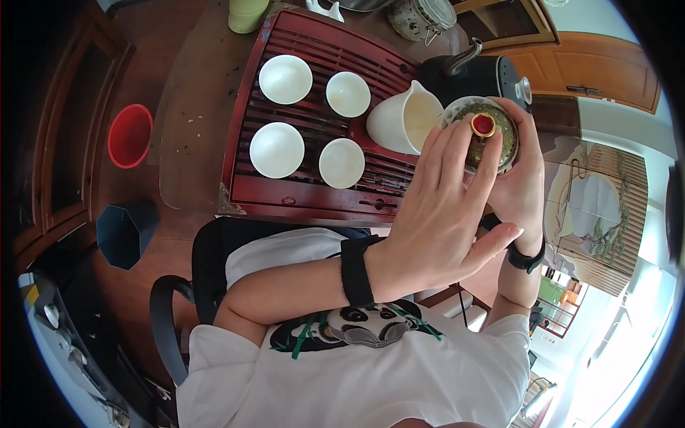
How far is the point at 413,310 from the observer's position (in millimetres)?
315

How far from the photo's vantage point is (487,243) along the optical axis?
0.504 feet

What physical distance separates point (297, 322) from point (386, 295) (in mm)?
128

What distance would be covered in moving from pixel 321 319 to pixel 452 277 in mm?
163

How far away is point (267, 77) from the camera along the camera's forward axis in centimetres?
18.7

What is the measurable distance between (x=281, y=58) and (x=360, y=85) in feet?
0.303

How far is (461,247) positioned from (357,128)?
0.191 m

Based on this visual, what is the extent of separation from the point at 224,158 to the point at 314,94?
12.7 centimetres

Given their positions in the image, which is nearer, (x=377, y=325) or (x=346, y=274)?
(x=346, y=274)

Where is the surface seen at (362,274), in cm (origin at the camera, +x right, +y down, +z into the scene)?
(1.2, 5.2, 18.9)

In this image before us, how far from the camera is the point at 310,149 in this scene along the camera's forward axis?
9.89 inches

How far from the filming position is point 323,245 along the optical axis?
389 millimetres

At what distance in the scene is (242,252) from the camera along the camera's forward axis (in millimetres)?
352

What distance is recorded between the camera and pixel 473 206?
0.518 feet

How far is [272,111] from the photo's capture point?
0.717ft

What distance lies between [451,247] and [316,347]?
16.3 centimetres

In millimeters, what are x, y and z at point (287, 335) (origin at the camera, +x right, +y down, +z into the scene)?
(-70, 136, 215)

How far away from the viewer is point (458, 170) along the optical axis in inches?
6.25

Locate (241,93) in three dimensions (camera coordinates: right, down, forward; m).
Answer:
(-0.117, -0.132, 0.190)
